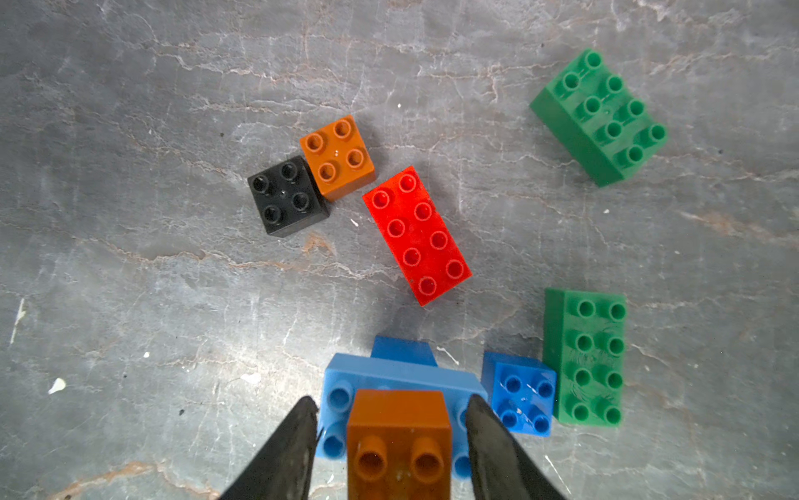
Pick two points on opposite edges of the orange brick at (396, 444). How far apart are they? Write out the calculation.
Real span ≈ 2.9 cm
Endpoints: (347, 444), (451, 444)
Apparent span = 451 - 347 = 104 px
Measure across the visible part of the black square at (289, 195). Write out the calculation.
Real span ≈ 3.2 cm
Endpoints: (258, 210), (315, 184)
Apparent span = √((315 - 258)² + (210 - 184)²) = 63 px
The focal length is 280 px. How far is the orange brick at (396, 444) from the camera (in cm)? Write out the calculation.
Depth = focal length · real span / apparent span = 280 · 2.9 / 104 = 7.8 cm
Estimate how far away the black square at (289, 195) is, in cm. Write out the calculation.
Depth = focal length · real span / apparent span = 280 · 3.2 / 63 = 14.2 cm
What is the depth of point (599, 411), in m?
0.14
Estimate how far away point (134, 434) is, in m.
0.17
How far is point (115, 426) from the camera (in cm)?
16.5
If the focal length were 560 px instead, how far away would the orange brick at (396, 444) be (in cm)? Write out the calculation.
Depth = focal length · real span / apparent span = 560 · 2.9 / 104 = 15.6 cm
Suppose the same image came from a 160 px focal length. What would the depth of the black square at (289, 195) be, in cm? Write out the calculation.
Depth = focal length · real span / apparent span = 160 · 3.2 / 63 = 8.1 cm
